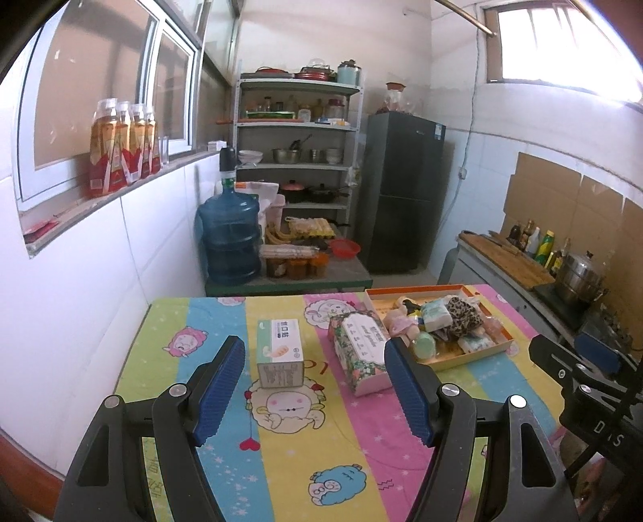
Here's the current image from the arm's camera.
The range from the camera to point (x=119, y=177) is 13.2 inches.
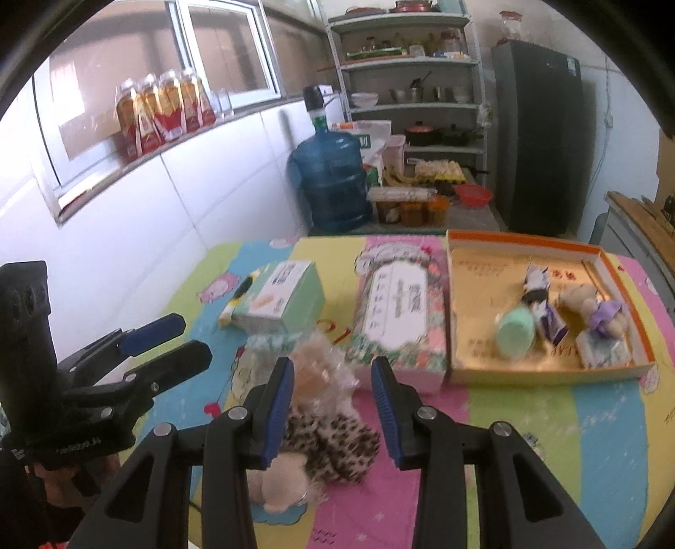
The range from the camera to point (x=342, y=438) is 6.9 inches.
